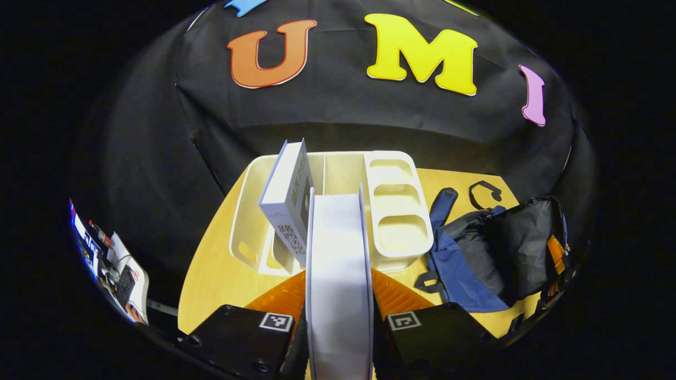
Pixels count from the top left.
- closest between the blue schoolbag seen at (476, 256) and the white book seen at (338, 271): The white book
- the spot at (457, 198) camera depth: 484 mm
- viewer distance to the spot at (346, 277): 103 mm
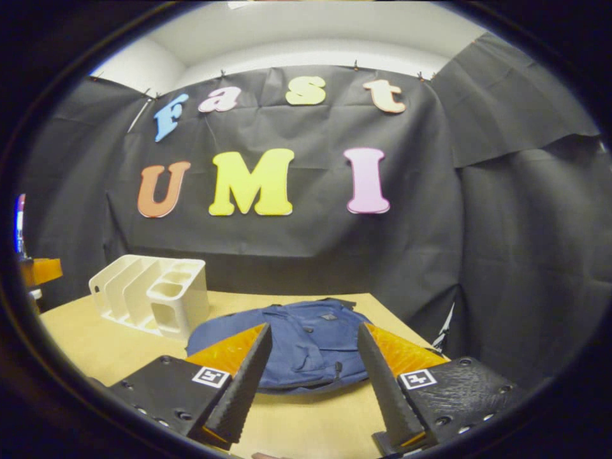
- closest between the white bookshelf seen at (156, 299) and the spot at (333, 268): The white bookshelf seen at (156, 299)
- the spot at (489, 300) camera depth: 490 mm
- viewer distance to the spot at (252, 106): 816 mm
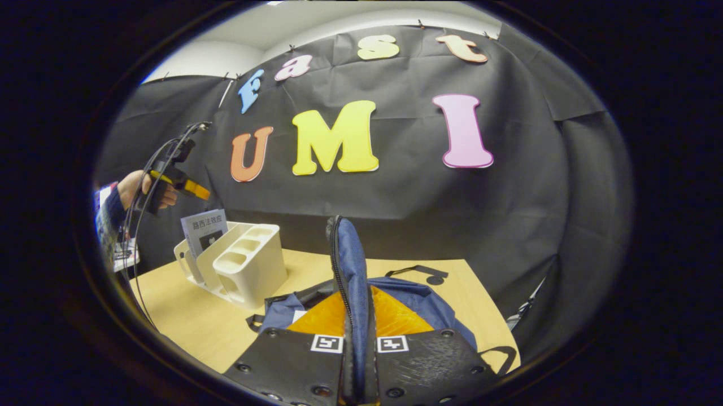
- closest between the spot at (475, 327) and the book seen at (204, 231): The spot at (475, 327)
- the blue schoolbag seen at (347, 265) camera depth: 137 mm
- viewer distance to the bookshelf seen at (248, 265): 343 mm
